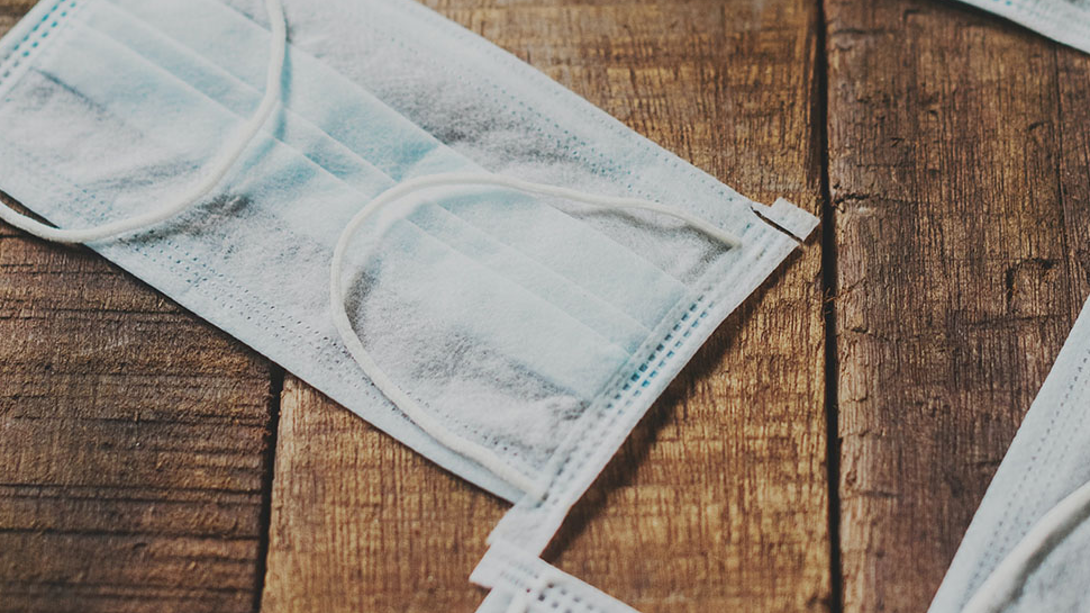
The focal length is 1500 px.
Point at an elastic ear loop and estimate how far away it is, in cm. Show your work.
Pixel: (378, 233)
Edge pixels: (378, 387), (584, 192)
Apparent size = √((584 − 378)² + (387 − 192)²) = 284 px
Real size ≈ 6.6 cm
Distance from the camera = focal length × real size ÷ apparent size = 1500 × 6.6 ÷ 284 = 34.9 cm
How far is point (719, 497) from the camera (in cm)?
34.5
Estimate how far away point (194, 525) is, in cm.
34.6
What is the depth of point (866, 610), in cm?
33.6
